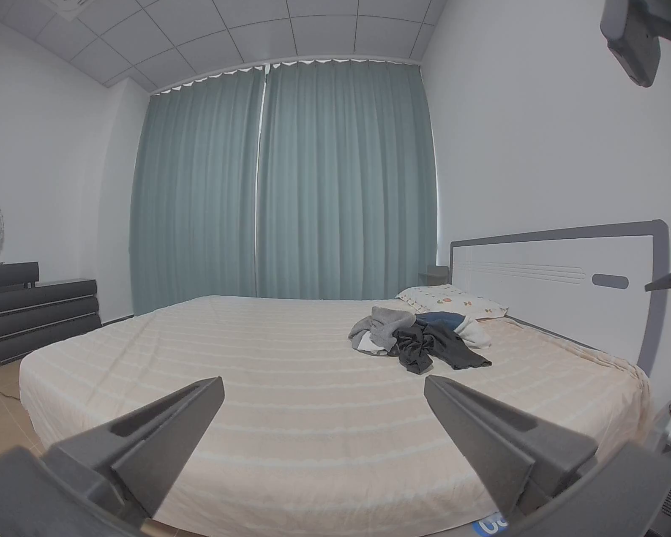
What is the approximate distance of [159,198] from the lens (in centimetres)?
189.9

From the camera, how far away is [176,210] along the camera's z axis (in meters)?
1.912

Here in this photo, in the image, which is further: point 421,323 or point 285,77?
point 285,77

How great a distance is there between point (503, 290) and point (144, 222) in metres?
3.218

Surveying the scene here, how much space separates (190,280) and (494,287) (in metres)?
2.529

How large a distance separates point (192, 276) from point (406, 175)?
231.3 cm

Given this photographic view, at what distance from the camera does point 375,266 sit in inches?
77.40

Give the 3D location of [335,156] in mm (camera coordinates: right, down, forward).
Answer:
(10, -1035, 1904)

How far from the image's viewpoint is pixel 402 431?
346mm

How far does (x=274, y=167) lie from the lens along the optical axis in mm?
1903

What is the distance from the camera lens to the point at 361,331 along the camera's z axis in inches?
31.62

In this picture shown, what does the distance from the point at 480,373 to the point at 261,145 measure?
2.307 meters

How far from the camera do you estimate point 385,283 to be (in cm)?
198.3

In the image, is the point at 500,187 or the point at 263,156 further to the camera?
the point at 263,156

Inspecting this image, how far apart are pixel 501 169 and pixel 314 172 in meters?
1.479

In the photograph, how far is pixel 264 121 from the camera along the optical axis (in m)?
1.872

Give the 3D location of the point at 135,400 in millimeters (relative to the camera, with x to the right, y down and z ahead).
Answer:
(-445, 297, 325)

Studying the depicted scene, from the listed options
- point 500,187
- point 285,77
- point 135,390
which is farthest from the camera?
point 285,77

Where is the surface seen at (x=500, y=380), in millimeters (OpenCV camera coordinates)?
(447, 296, 468)

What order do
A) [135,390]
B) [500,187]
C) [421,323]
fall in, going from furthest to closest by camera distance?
[500,187] → [421,323] → [135,390]

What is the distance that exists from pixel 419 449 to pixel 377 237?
177.3 centimetres

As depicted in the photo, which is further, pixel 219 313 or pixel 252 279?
pixel 252 279

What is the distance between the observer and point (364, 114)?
1883mm
